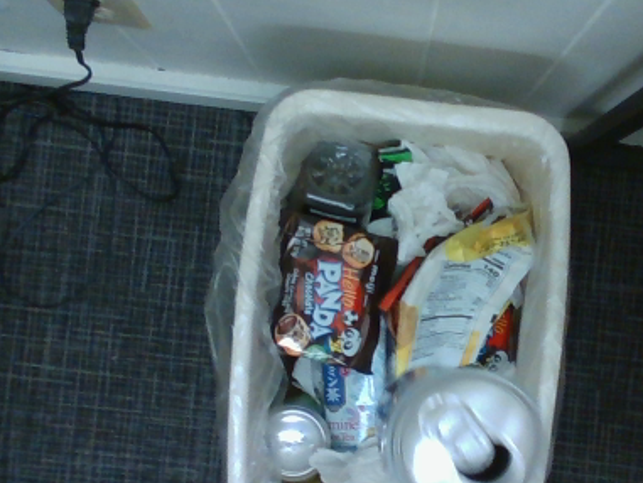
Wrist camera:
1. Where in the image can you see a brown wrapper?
321,294
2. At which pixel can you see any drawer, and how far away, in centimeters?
I can't tell, because I don't see any drawer.
